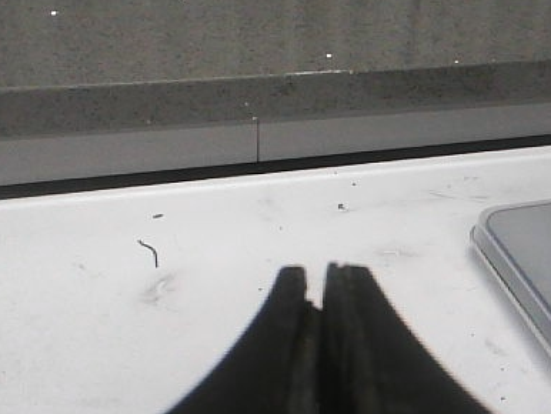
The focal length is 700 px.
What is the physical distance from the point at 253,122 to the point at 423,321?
22.0 centimetres

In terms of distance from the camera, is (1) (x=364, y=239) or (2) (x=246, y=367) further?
(1) (x=364, y=239)

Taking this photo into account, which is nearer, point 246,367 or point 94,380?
point 246,367

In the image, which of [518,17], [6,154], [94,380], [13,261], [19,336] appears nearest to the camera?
[94,380]

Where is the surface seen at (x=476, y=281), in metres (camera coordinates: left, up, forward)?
(-0.144, -0.054, 0.499)

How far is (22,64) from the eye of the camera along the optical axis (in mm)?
564

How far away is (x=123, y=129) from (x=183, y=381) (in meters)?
0.222

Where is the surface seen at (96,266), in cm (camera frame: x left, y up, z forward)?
(12.7, -4.1, 51.5)

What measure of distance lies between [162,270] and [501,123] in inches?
13.30

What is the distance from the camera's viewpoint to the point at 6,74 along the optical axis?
0.549m

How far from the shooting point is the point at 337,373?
100mm

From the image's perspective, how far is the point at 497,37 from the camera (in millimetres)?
629

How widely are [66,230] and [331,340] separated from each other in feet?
1.541

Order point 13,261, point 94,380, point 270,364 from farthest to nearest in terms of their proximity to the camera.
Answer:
point 13,261 → point 94,380 → point 270,364

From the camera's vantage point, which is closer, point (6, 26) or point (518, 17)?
point (6, 26)

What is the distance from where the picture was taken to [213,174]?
61.1 centimetres

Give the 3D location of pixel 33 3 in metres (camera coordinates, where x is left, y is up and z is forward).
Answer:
(0.227, 0.192, 0.671)

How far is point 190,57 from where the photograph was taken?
583mm

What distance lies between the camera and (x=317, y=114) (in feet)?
1.922

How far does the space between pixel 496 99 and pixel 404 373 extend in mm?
565

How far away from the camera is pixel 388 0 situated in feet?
2.314

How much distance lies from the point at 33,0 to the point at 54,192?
0.693 feet

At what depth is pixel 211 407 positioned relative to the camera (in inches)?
3.06
